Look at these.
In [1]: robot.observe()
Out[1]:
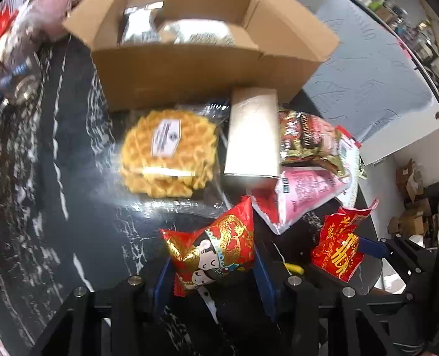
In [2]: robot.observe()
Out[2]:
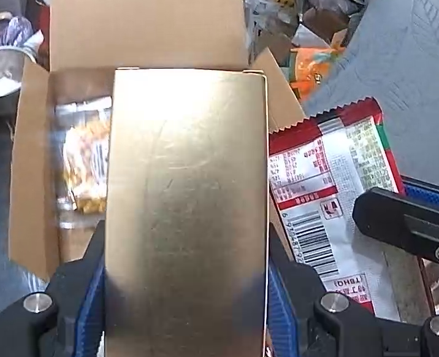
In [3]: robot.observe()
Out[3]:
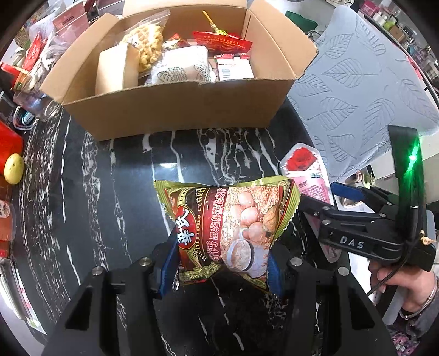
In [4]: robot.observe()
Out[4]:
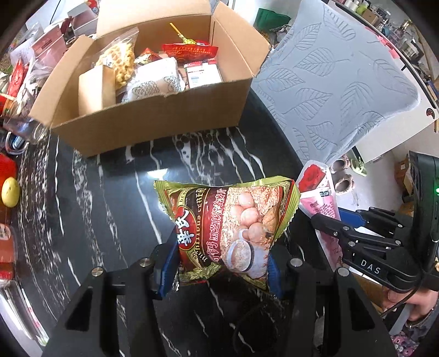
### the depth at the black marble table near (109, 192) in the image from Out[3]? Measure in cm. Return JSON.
{"estimate_cm": 17.0}

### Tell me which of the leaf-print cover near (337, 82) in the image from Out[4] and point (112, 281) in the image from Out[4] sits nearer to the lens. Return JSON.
{"estimate": "point (112, 281) in the image from Out[4]"}

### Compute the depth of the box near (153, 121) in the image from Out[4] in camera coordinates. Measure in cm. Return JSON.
{"estimate_cm": 16.5}

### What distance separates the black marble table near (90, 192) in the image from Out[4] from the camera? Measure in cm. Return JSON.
{"estimate_cm": 18.1}

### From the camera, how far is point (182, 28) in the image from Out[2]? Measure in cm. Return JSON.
{"estimate_cm": 40.3}

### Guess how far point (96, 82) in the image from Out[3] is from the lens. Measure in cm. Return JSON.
{"estimate_cm": 13.4}

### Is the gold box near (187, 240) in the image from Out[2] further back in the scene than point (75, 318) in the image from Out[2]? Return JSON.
{"estimate": true}

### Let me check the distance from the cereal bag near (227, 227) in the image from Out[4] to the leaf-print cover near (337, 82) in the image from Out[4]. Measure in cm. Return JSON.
{"estimate_cm": 50.3}

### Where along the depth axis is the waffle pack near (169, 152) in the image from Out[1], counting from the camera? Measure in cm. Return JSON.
{"estimate_cm": 14.0}

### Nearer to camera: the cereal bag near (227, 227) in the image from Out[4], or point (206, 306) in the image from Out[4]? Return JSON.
{"estimate": "cereal bag near (227, 227) in the image from Out[4]"}

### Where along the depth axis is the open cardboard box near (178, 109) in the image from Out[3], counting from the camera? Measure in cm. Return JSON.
{"estimate_cm": 14.9}

